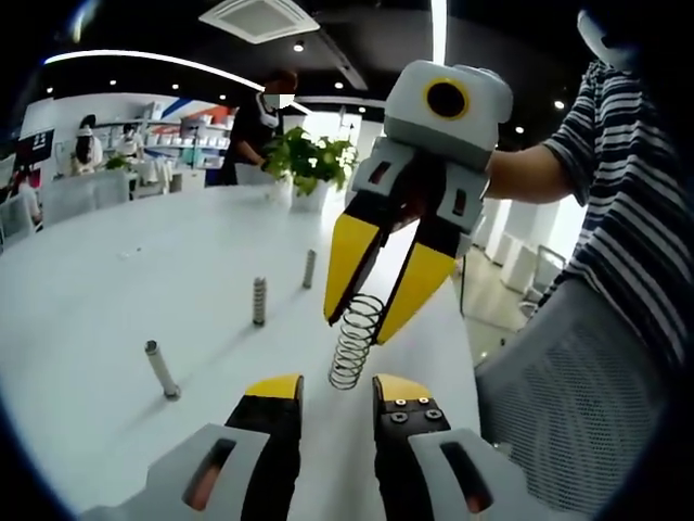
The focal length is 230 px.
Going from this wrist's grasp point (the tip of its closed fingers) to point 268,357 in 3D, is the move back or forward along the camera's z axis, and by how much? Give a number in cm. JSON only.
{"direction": "forward", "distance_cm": 8.8}

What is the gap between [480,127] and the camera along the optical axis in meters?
0.10

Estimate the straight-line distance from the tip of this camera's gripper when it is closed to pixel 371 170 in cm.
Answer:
11.8

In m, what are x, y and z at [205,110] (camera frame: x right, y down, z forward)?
(-3.178, -3.702, 3.655)

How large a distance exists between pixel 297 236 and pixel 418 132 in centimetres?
46.1

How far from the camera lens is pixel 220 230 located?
492 mm

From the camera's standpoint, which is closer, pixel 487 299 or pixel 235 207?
pixel 235 207

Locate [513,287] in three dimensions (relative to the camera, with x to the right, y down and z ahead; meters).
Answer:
(2.937, 0.296, 3.146)

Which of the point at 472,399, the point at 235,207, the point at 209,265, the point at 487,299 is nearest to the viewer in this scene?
the point at 472,399

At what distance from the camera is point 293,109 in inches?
190.03

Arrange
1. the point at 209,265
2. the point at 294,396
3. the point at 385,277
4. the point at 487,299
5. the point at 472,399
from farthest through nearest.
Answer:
the point at 487,299
the point at 385,277
the point at 209,265
the point at 472,399
the point at 294,396

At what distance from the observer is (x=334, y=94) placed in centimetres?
427.9

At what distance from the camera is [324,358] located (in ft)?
0.72

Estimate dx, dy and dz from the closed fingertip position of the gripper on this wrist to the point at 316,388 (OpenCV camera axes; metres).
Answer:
(-0.027, 0.046, 0.069)

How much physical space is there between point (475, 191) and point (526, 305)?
6.865 feet

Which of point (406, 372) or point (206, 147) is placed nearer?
point (406, 372)

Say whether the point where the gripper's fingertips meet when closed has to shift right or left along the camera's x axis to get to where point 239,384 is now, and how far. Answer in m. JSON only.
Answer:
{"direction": "left", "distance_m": 0.093}

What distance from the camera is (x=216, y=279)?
30.4cm

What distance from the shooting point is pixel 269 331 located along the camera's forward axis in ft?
0.78

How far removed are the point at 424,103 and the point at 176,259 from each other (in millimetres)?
413

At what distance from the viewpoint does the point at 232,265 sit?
353mm

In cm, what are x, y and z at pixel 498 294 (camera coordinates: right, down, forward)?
(231.3, 36.9, 283.5)

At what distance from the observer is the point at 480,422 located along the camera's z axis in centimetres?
18.1

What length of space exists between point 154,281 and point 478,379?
1.507 feet

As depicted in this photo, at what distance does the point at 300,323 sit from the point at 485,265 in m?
4.91

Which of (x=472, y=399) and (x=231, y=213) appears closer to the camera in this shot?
(x=472, y=399)

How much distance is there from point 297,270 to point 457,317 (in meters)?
0.28
